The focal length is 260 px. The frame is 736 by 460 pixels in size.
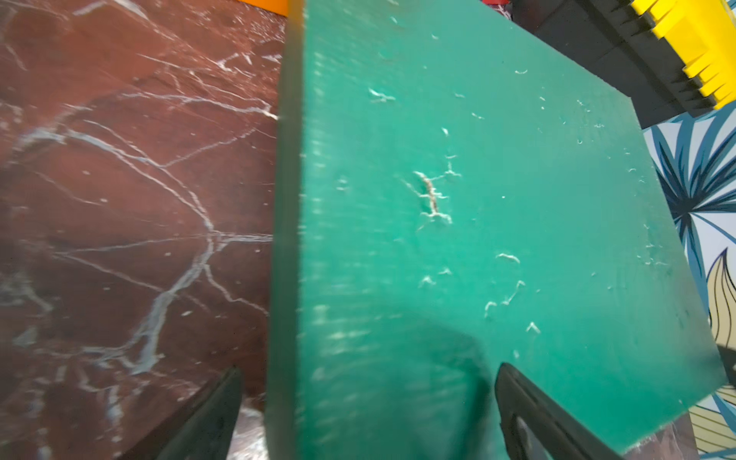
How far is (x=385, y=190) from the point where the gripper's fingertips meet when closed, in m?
0.065

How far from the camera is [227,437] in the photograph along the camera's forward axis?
8.6cm

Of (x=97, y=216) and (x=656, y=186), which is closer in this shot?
(x=97, y=216)

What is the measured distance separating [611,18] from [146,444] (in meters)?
0.578

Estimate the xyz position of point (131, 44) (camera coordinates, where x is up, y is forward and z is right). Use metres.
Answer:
(0.121, 0.181, -0.166)

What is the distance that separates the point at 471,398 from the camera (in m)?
0.096

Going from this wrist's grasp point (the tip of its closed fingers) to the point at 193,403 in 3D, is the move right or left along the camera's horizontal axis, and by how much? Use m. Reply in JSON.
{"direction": "left", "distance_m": 0.050}

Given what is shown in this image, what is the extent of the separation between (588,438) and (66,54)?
0.304 meters

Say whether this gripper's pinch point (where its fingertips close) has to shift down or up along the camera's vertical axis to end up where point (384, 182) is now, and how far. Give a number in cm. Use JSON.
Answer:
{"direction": "up", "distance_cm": 6.8}

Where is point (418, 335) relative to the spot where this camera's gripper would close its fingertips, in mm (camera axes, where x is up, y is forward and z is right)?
(15, -2, 18)

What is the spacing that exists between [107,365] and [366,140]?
17.7 centimetres

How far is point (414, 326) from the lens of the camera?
3.66 inches

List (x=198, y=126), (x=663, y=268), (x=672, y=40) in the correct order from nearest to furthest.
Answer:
(x=198, y=126)
(x=663, y=268)
(x=672, y=40)

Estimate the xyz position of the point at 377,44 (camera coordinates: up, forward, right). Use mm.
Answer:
(80, 120, 4)

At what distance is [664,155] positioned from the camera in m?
0.563

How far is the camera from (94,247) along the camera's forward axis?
148 mm

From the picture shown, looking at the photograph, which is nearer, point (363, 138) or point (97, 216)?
point (363, 138)

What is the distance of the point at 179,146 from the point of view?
179 millimetres

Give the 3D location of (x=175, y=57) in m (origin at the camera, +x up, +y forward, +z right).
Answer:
(0.120, 0.192, -0.143)

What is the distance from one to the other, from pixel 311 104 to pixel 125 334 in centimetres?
16.0

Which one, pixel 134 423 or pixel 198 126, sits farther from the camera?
pixel 198 126

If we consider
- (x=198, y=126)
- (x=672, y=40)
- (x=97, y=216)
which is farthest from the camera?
(x=672, y=40)

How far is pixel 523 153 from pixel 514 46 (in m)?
0.084

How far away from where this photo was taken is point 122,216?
0.514 ft

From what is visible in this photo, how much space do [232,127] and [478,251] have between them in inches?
7.60

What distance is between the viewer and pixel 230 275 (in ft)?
0.573

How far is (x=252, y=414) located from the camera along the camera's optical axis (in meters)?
0.162
